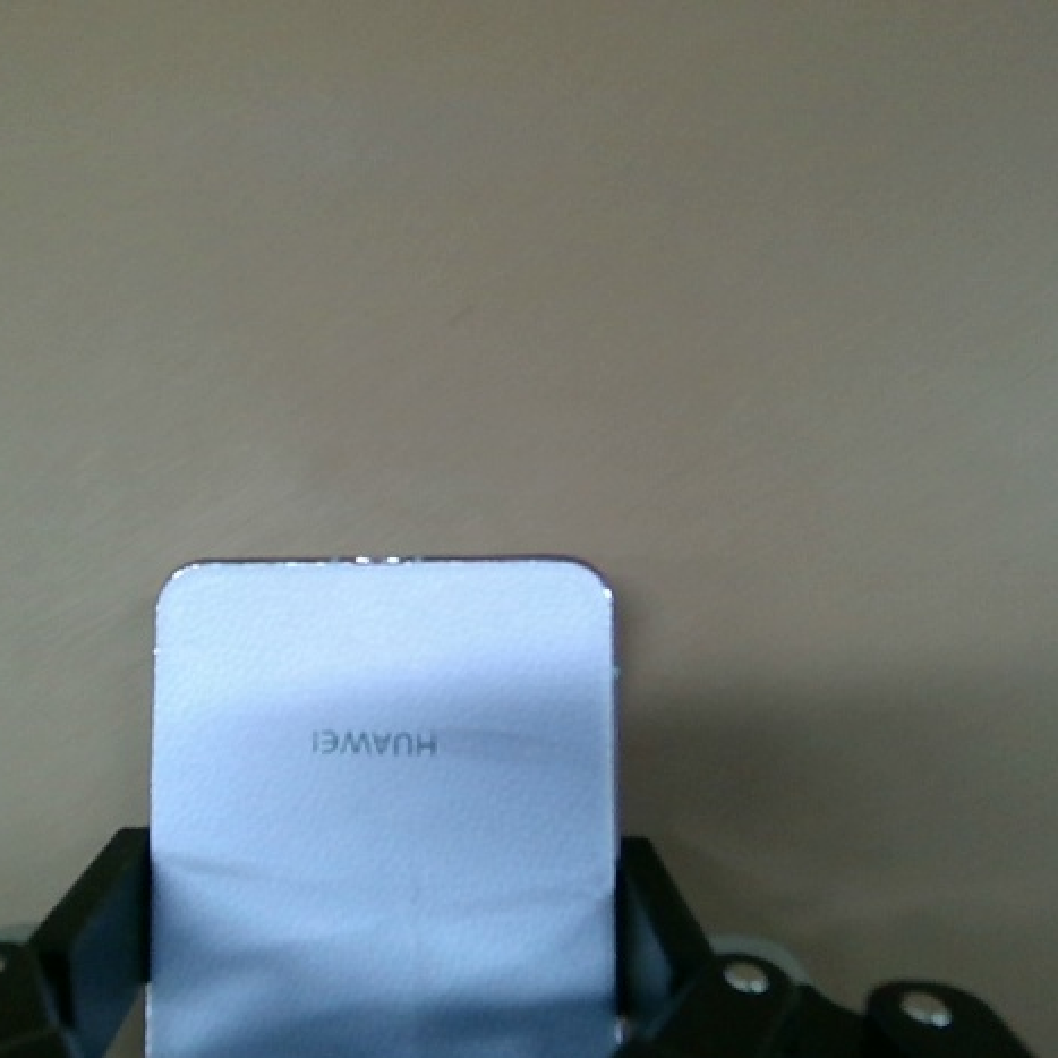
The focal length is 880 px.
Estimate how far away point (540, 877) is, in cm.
13.4
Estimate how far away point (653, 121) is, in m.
0.173
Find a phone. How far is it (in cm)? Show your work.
Location: (384, 791)
Edge pixels: (152, 822), (617, 822)
Apparent span = 617 - 152 = 465 px
Actual span ≈ 7.3 cm
Depth = focal length · actual span / apparent span = 880 · 7.3 / 465 = 13.8 cm
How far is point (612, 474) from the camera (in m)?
0.163
